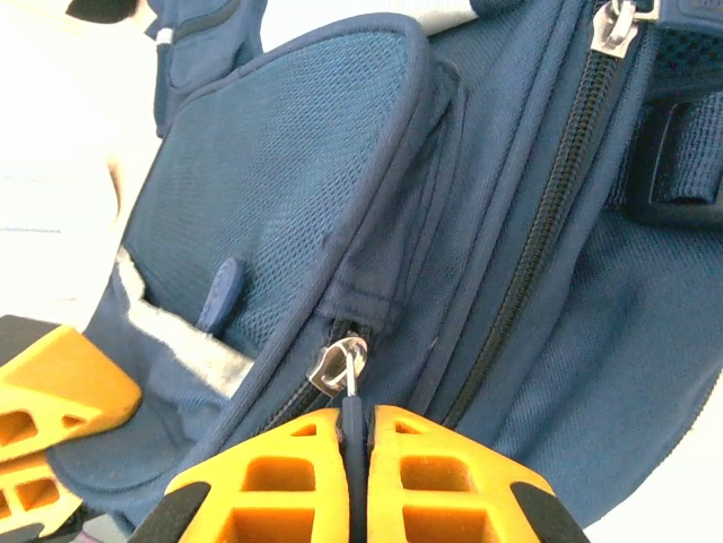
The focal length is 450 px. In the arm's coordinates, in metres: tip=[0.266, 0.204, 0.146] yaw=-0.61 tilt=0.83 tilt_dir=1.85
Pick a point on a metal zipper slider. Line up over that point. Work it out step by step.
Metal zipper slider: pixel (328, 376)
Spot straight below the gripper: (436, 399)
Offset right in the picture ≈ -0.007 m
Offset up in the picture ≈ 0.011 m
Picture right, in the arm's axes = (cos(yaw), sin(yaw)) = (cos(-0.61), sin(-0.61)) = (0.820, -0.573)
Picture up, in the arm's axes = (-sin(yaw), cos(yaw)) = (0.573, 0.820)
Move = offset right × picture right + offset up × picture up = -0.007 × (0.820, -0.573) + 0.011 × (0.573, 0.820) = (0.001, 0.013) m
Goal = tip + move = (0.266, 0.204) + (0.001, 0.013) = (0.267, 0.217) m
Length of the move = √(0.001² + 0.013²) = 0.013 m
Lined up before moving (within 0.02 m)? 0.013 < 0.02, so yes
